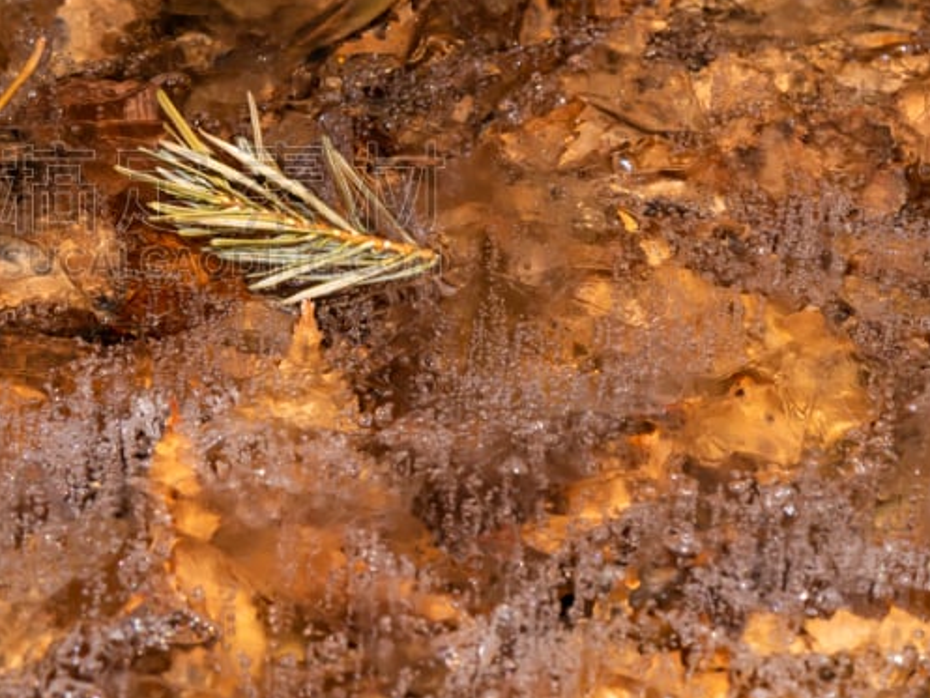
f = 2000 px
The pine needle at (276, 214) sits 33.7 cm from the camera.
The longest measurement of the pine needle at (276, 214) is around 5.5 cm.
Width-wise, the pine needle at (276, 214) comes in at 2.8 cm.
